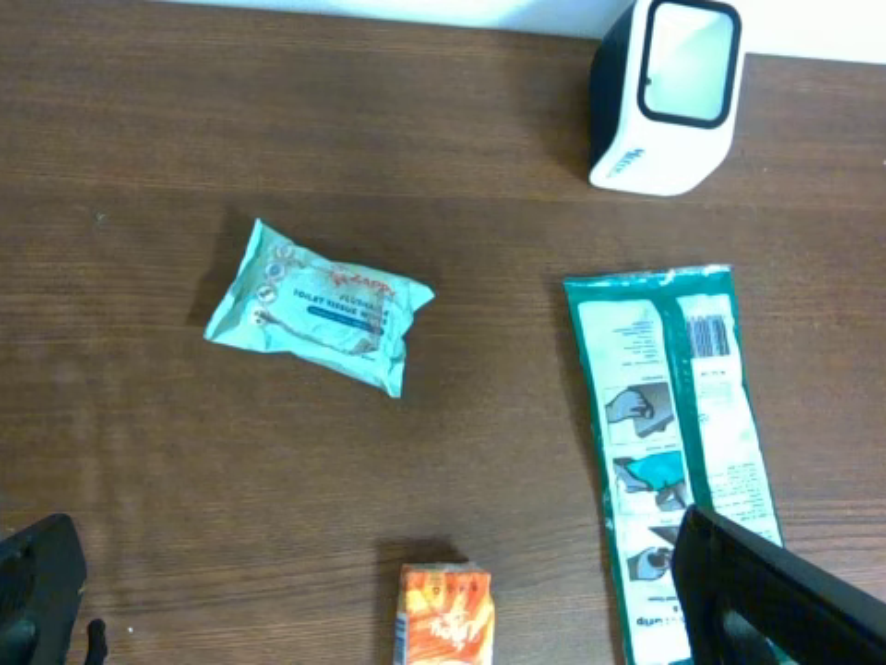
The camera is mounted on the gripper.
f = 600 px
Toward the orange packet, the pale green tissue pack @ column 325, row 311 must move in the image in this vertical direction: down.
Increasing the gripper's distance from the orange packet requires a lateral move to the left.
As viewed by the camera, the gripper fingers sit, relative to the pale green tissue pack, on the right.
